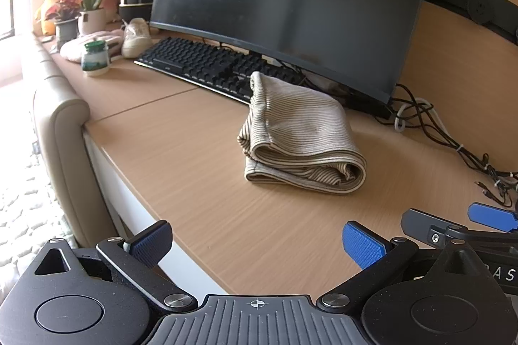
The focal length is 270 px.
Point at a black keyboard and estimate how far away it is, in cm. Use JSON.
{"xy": [222, 70], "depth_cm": 54.7}
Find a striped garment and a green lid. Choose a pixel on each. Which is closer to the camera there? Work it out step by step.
Striped garment: pixel (296, 136), depth ~ 34.2 cm
Green lid: pixel (97, 45), depth ~ 55.3 cm
Comparison: 34.2 < 55.3
Closer to the camera: striped garment
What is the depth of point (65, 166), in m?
0.407
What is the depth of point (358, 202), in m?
0.330
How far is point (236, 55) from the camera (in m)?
0.580
